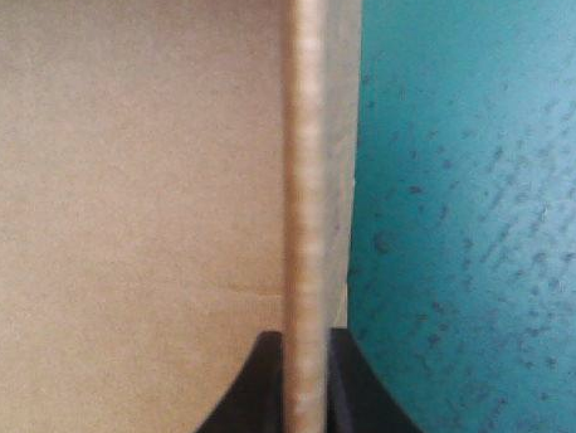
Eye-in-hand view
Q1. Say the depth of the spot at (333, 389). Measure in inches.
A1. about 3.7 in

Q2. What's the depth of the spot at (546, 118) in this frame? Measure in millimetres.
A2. about 231 mm

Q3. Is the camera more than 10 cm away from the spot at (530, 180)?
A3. yes

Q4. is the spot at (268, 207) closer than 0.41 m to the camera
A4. yes

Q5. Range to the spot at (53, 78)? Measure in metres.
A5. about 0.175 m

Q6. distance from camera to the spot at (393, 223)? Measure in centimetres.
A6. about 24.4 cm

